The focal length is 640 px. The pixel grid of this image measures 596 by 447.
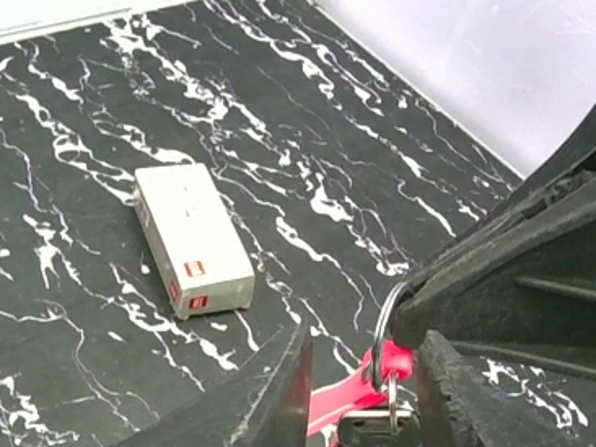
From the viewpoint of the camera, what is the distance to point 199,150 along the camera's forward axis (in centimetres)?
56.9

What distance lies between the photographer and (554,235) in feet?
0.519

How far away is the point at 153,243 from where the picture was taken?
1.549ft

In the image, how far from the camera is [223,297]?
45.1 centimetres

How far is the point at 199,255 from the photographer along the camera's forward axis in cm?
44.7

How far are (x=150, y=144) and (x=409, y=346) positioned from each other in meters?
0.427

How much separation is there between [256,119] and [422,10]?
0.907ft

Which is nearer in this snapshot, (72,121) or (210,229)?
(210,229)

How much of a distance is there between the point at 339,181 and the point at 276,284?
0.469ft

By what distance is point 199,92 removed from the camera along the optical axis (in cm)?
62.1

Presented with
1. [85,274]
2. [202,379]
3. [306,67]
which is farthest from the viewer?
[306,67]

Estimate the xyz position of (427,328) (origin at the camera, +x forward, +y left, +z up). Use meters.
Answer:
(0.168, -0.035, -0.028)

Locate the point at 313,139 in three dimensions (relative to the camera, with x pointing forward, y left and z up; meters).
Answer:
(0.624, -0.016, 0.080)

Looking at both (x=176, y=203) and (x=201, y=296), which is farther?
(x=176, y=203)

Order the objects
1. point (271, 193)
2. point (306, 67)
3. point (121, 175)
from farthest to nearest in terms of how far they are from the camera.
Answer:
point (306, 67)
point (271, 193)
point (121, 175)

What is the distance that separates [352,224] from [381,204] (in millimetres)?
45

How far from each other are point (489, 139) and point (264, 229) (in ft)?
1.091

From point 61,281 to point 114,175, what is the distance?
10.9 centimetres

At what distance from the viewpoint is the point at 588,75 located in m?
0.647

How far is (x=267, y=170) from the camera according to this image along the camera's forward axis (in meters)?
0.577

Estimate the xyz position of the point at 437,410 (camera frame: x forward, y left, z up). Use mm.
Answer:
(99, -22, -30)

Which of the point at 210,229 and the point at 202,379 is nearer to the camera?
the point at 202,379

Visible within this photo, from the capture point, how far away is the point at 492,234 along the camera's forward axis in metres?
0.173
